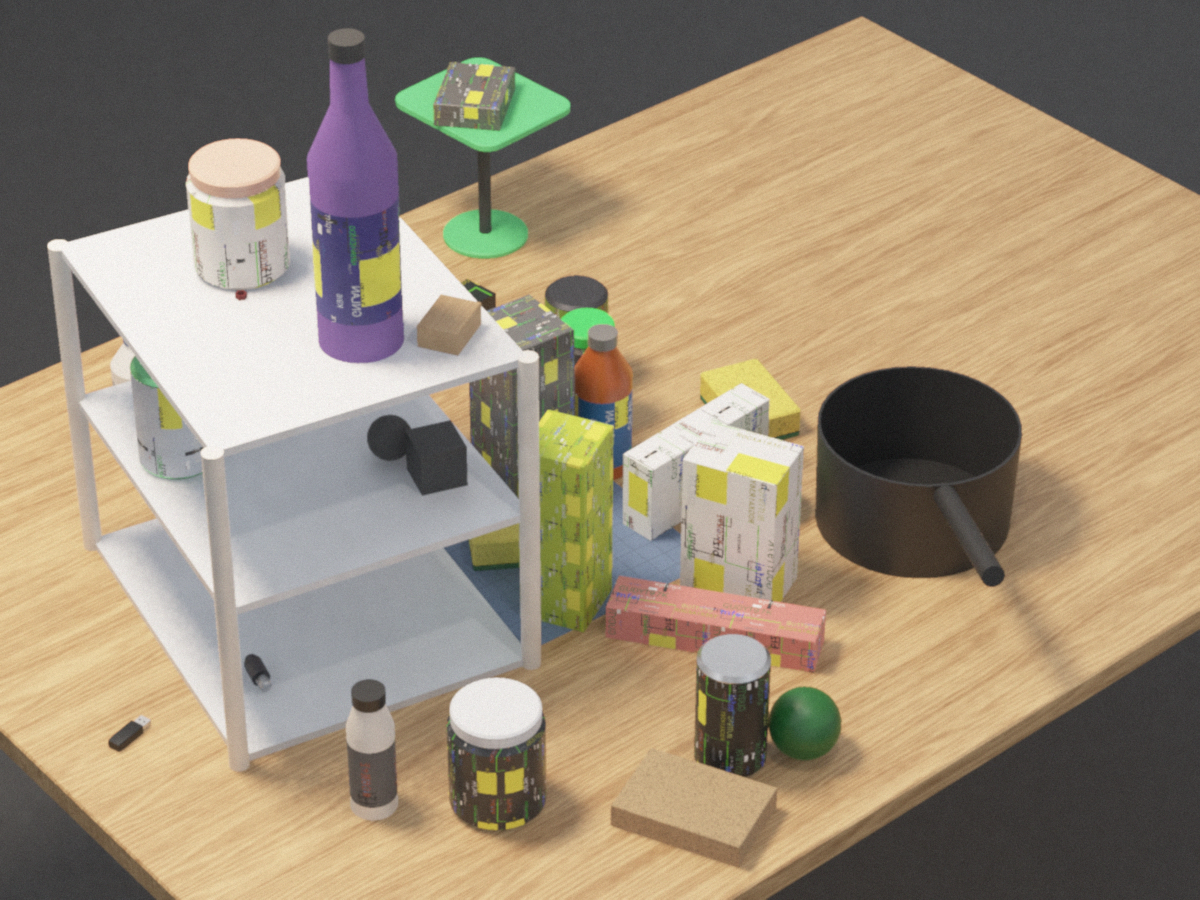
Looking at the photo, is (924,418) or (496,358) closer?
(496,358)

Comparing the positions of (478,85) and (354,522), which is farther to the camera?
(478,85)

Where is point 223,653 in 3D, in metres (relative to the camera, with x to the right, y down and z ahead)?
(-0.330, 0.178, 2.739)

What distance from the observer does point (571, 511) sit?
2897mm

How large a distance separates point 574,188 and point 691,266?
211 mm

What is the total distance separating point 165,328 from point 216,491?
0.674 ft

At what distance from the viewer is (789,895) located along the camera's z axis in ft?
12.143

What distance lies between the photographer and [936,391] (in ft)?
10.323

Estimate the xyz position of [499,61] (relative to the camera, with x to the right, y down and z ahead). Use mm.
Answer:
(-170, -658, 5302)

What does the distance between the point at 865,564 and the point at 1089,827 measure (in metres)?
0.883

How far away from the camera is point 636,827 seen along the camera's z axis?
2.751 metres

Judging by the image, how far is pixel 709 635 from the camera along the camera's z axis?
293.7 cm

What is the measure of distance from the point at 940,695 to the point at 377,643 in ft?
1.739

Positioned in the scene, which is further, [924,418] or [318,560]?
[924,418]

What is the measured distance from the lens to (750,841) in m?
2.735

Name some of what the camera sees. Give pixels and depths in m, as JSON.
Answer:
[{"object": "cube", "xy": [436, 457], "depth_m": 2.835}, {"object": "bottle", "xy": [371, 752], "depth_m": 2.722}]

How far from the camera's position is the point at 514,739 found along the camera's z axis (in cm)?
269.9

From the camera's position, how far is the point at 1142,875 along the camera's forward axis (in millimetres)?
3731
